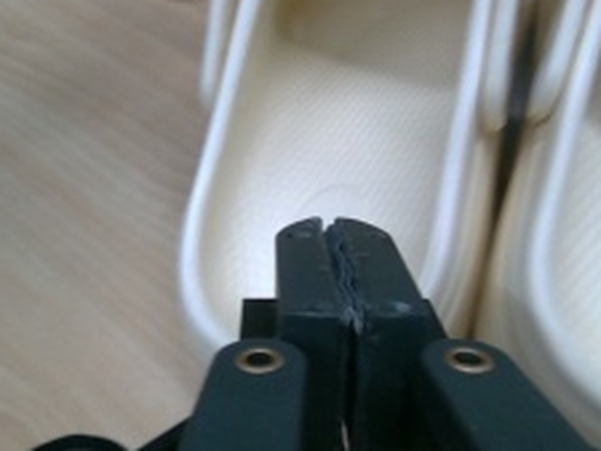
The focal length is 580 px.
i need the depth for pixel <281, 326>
0.081 m.
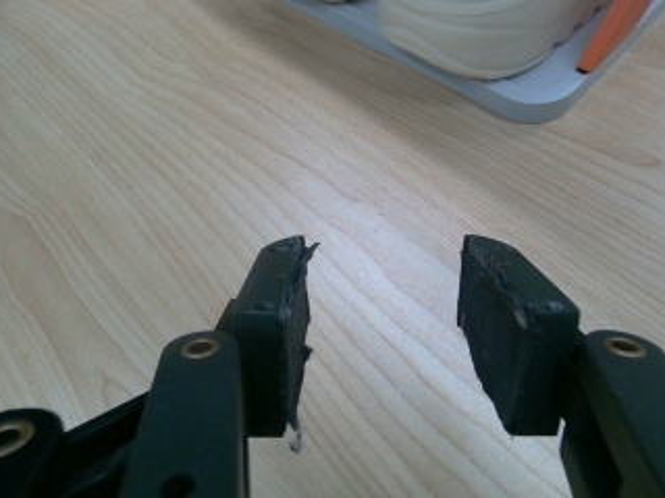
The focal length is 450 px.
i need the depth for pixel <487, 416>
0.152 m.
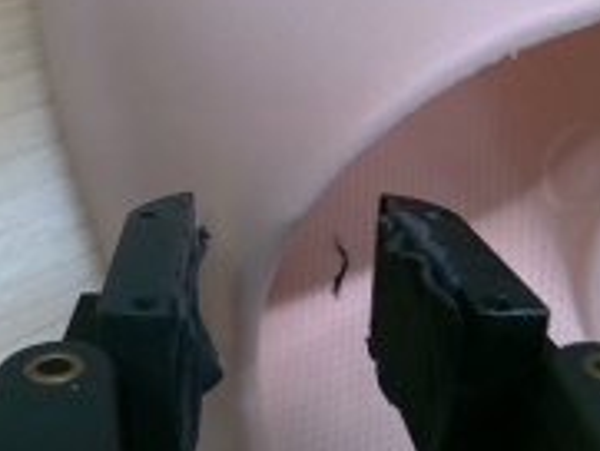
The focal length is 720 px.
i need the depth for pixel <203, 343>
0.087 m.
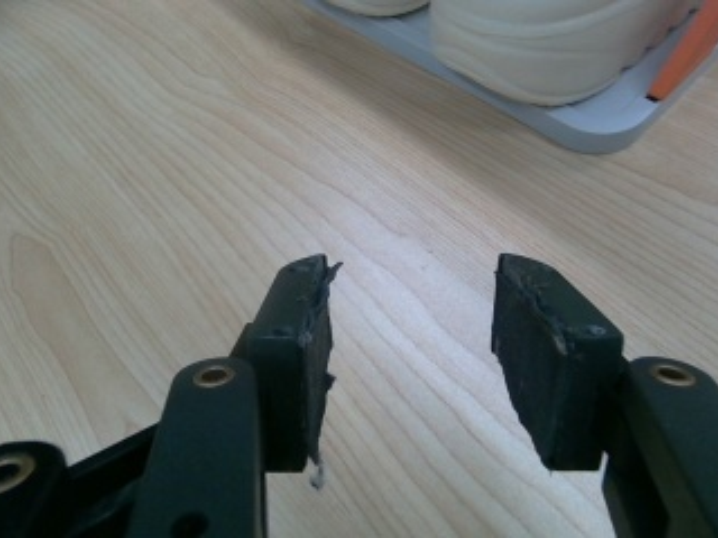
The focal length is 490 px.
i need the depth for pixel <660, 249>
0.176 m.
